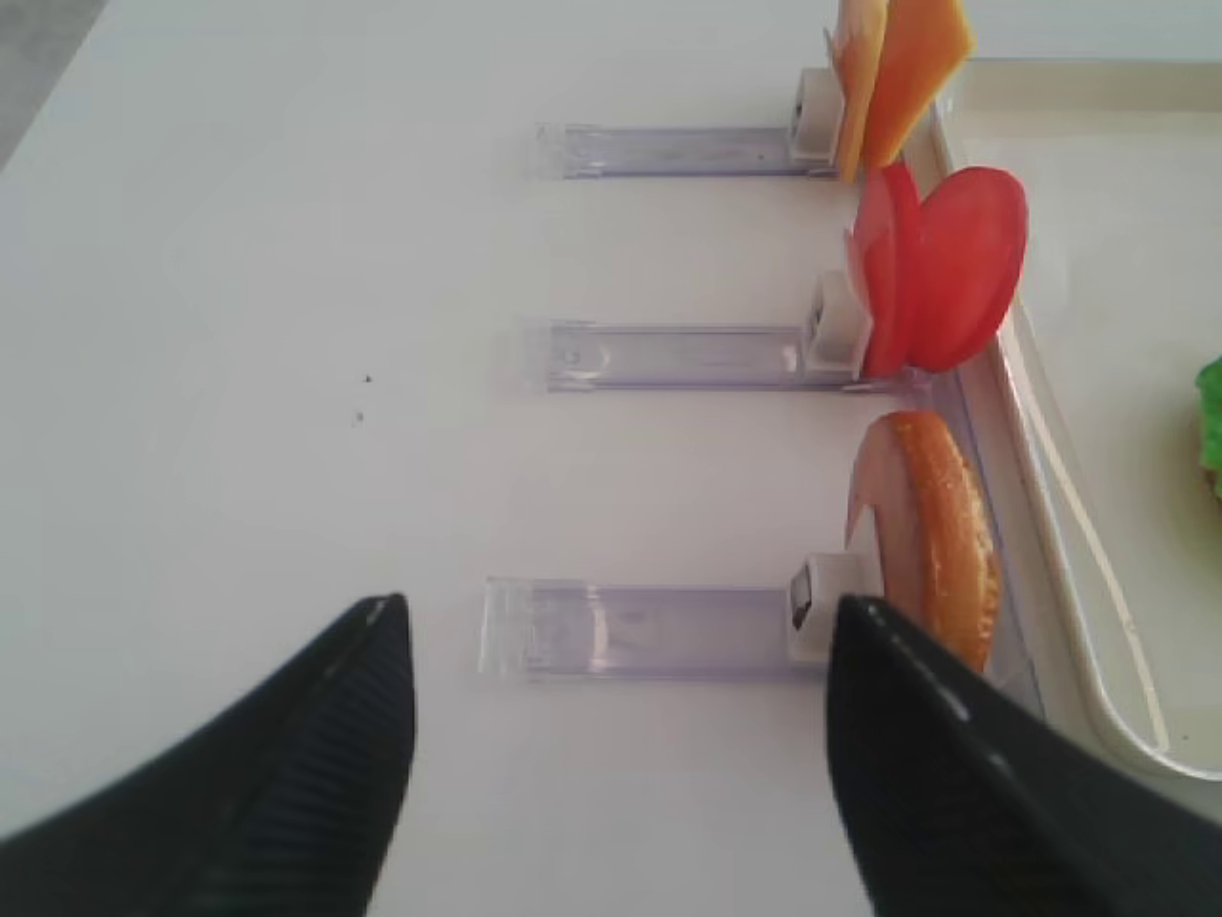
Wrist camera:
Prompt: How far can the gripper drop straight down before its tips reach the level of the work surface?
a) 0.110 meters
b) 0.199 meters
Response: b)

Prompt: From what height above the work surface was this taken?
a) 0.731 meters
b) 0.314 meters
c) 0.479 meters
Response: b)

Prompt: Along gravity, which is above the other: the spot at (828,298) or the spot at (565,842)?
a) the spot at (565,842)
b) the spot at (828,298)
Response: b)

